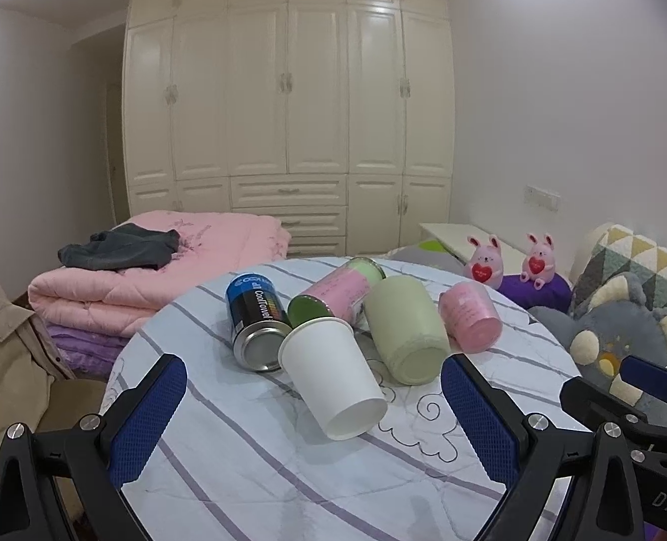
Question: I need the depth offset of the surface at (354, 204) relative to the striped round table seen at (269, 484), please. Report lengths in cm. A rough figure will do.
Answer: 191

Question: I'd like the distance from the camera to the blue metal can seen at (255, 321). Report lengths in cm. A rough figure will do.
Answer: 28

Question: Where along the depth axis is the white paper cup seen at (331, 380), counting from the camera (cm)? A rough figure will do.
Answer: 22

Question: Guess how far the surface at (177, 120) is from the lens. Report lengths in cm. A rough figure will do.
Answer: 170

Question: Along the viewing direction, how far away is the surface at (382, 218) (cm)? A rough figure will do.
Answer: 215

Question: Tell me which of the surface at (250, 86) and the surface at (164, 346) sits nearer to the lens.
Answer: surface at (164, 346)

